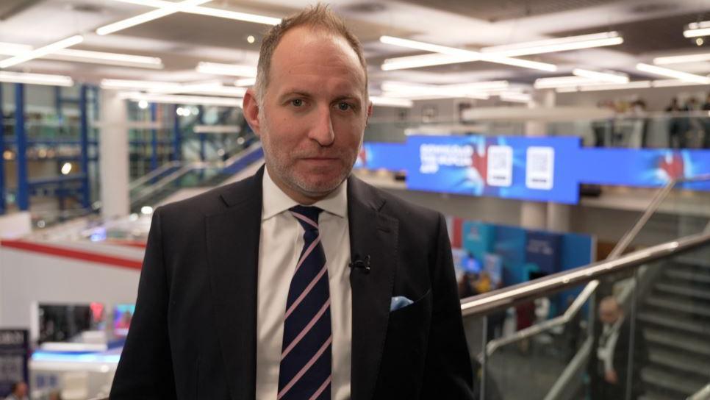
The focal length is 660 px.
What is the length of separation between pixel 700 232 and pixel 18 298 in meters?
9.37

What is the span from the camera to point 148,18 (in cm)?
840

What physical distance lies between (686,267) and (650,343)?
0.97m

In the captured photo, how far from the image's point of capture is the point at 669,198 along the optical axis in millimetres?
6777

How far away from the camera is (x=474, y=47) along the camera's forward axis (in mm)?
13492

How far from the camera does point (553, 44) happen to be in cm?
979

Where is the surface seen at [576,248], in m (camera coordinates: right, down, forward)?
(4.23, 0.92, 12.56)

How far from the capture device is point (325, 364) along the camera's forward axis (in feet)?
3.85

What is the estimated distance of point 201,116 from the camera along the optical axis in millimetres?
31281

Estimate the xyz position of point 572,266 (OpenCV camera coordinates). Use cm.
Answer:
(420, 128, 1269)

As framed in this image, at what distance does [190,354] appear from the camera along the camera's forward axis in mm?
1171

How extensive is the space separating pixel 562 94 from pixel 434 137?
9107mm

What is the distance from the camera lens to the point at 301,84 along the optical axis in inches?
44.3

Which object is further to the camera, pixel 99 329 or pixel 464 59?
pixel 464 59

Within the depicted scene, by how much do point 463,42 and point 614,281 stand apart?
34.2ft

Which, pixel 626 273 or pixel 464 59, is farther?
pixel 464 59

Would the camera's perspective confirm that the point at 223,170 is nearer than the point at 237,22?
No

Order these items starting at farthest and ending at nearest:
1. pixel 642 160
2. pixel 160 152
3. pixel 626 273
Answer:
pixel 160 152 > pixel 642 160 > pixel 626 273

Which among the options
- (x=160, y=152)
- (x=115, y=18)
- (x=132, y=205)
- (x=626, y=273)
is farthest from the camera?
(x=160, y=152)

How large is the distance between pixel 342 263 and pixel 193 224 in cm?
28

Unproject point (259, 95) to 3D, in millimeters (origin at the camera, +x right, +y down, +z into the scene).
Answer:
(-175, -191, 1202)

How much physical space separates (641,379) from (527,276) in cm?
1001

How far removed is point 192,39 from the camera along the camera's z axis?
1302 cm
